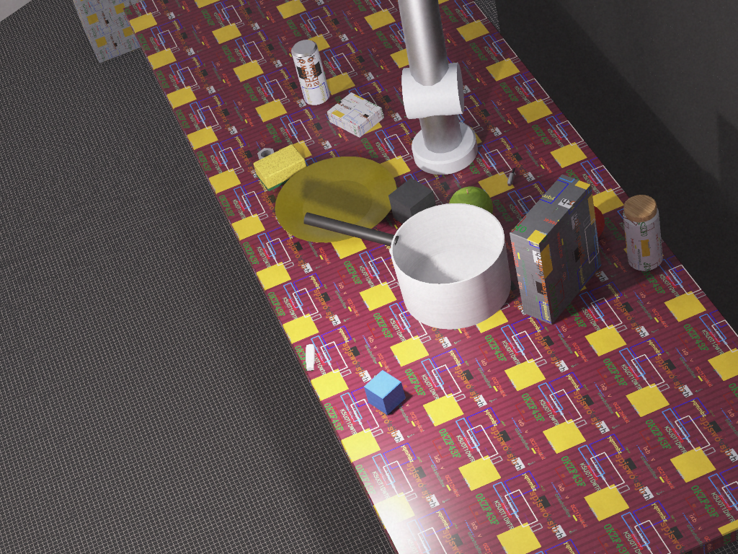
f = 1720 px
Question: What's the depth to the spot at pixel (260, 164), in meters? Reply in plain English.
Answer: 3.34 meters from the camera.

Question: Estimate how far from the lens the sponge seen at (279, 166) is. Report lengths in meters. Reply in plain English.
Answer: 3.32 meters or so.

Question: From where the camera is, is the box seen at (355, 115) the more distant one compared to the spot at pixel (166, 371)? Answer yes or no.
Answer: no

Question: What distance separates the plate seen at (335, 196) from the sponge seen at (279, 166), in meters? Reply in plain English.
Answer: Approximately 0.13 meters.

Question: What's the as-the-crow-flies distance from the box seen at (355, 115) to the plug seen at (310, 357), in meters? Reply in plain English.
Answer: It's about 0.62 meters.

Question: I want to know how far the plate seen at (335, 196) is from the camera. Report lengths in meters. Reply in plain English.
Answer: Looks like 3.28 meters.

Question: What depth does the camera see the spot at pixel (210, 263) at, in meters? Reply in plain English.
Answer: 4.29 meters, roughly.

